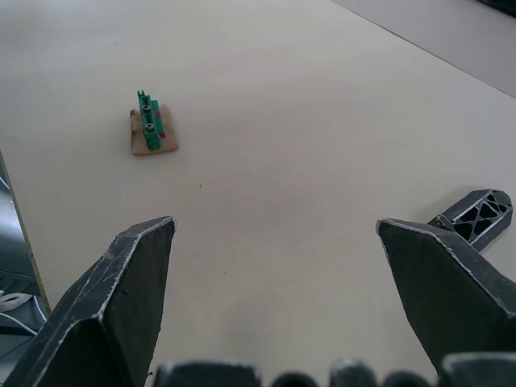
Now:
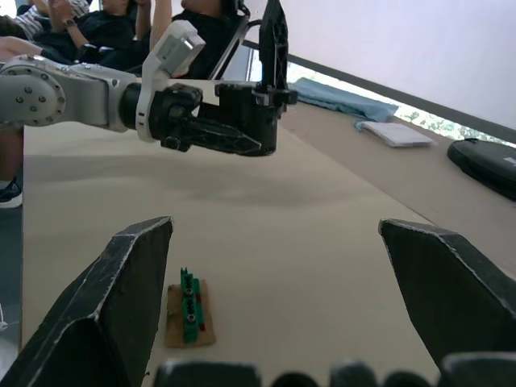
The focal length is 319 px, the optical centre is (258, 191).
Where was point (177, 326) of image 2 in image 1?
[144, 141]
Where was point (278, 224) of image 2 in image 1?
[242, 53]
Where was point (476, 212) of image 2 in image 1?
[460, 28]
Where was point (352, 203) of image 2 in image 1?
[324, 29]
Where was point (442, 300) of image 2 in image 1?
on the gripper
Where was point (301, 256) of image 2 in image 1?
[264, 79]
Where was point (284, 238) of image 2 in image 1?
[247, 65]
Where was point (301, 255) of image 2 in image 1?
[265, 78]
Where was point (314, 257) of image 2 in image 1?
[278, 79]
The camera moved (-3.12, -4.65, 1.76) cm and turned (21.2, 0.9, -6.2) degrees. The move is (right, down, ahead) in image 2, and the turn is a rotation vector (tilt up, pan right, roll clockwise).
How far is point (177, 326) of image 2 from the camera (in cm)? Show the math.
In image 1: (144, 141)
Lens distortion: small
With the camera's turn undone = (144, 141) rotated by (-21.2, -0.9, 6.2) degrees = (137, 248)
Shift in y = 248 - 326 = -78 px
Pixels from centre = 248 - 191 = 57 px
Depth = (focal length * move down - pixels from centre * move ahead) / shift = (319 * (-4.65) - 57 * 1.76) / (-78) = (-1483.35 - 100.32) / (-78) = -1583.67 / (-78) = 20.3 cm
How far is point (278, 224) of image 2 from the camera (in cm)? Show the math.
In image 1: (242, 53)
Lens distortion: small
With the camera's turn undone = (242, 53) rotated by (-21.2, -0.9, 6.2) degrees = (246, 177)
Shift in y = 177 - 224 = -47 px
Pixels from centre = 177 - 191 = -14 px
Depth = (focal length * move down - pixels from centre * move ahead) / shift = (319 * (-4.65) - (-14) * 1.76) / (-47) = (-1483.35 - (-24.64)) / (-47) = -1458.71 / (-47) = 31.0 cm
